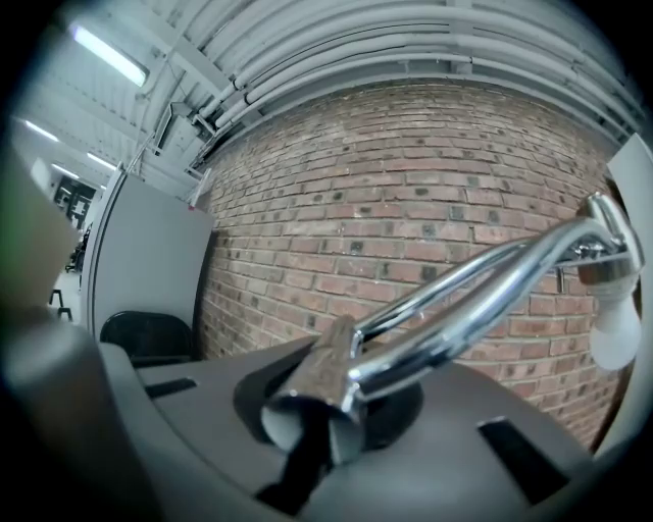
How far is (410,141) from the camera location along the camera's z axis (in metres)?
0.44

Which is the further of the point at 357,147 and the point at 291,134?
the point at 291,134

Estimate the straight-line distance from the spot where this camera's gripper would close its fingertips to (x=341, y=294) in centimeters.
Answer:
32.1

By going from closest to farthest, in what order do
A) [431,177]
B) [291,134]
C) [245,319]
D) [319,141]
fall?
[431,177] → [245,319] → [319,141] → [291,134]

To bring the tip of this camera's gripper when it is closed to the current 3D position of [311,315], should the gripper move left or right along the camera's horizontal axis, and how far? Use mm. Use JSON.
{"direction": "left", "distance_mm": 46}

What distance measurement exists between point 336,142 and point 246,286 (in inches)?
28.79

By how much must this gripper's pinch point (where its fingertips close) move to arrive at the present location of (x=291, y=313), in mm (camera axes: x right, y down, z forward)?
(-115, 118, 364)

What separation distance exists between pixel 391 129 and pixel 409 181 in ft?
0.96

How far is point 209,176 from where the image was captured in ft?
3.98

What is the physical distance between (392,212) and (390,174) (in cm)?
14.5

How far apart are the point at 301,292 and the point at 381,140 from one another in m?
0.64

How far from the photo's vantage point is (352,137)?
552mm

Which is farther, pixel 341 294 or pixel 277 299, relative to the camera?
pixel 277 299

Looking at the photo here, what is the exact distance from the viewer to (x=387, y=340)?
348mm

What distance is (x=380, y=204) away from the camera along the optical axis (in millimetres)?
436

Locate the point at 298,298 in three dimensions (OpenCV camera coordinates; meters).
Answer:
(-0.098, 0.121, 0.473)

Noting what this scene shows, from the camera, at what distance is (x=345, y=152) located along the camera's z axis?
1.785ft

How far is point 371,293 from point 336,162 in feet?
1.65

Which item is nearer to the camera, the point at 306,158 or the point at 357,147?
the point at 357,147

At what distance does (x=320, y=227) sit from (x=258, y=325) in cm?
42.0

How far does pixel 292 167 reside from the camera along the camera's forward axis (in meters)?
0.65

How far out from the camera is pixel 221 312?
2.039 ft

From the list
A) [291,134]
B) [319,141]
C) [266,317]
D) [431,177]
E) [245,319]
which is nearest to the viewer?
[431,177]

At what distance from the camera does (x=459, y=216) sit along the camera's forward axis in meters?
0.34

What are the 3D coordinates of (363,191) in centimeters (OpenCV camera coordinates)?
(11.2, -22.4, 46.9)

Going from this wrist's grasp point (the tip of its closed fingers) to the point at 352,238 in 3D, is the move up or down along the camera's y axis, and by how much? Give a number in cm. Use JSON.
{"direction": "up", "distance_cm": 11.8}

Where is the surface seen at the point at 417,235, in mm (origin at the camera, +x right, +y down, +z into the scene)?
(235, -67, 375)
